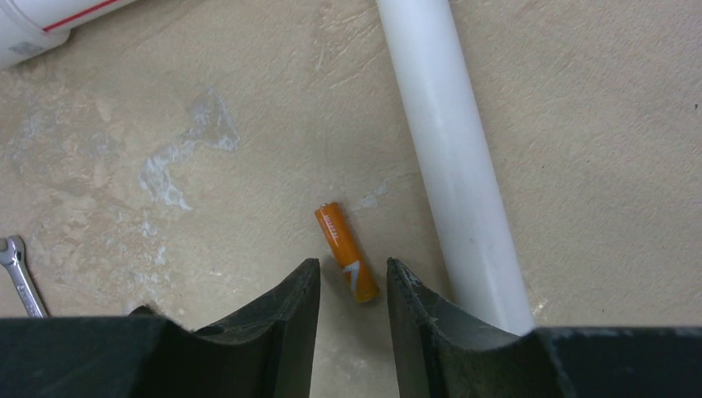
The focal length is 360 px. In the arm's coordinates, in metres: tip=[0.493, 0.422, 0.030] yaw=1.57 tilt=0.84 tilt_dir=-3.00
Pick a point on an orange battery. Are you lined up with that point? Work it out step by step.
Orange battery: pixel (345, 262)
Where the gripper would land if lowered straight down: (354, 266)
Gap right in the image ≈ -0.004 m
Gap up in the image ≈ 0.002 m
Image right, in the arm's axes = (cos(yaw), sin(yaw)) = (cos(1.57), sin(1.57)) = (0.001, 1.000)
Image up, in the arm's axes = (-sin(yaw), cos(yaw)) = (-1.000, 0.001)
Move = gap right × image right + gap up × image up = -0.004 × (0.001, 1.000) + 0.002 × (-1.000, 0.001) = (-0.002, -0.004) m
New position = tip + move = (0.493, 0.422) + (-0.002, -0.004) = (0.491, 0.418) m
Distance to move = √((-0.002)² + (-0.004)²) = 0.004 m
Lined up (within 0.02 m)? 0.004 < 0.02, so yes
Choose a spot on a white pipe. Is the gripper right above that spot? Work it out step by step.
White pipe: pixel (451, 157)
Where the gripper would land if lowered straight down: (354, 266)
Gap right in the image ≈ 0.038 m
Gap up in the image ≈ 0.042 m
Image right, in the arm's axes = (cos(yaw), sin(yaw)) = (cos(1.57), sin(1.57)) = (0.001, 1.000)
Image up, in the arm's axes = (-sin(yaw), cos(yaw)) = (-1.000, 0.001)
Move = gap right × image right + gap up × image up = 0.038 × (0.001, 1.000) + 0.042 × (-1.000, 0.001) = (-0.042, 0.038) m
New position = tip + move = (0.493, 0.422) + (-0.042, 0.038) = (0.451, 0.460) m
Distance to move = √((-0.042)² + 0.038²) = 0.057 m
Lined up (within 0.02 m)? 0.057 ≥ 0.02, so no
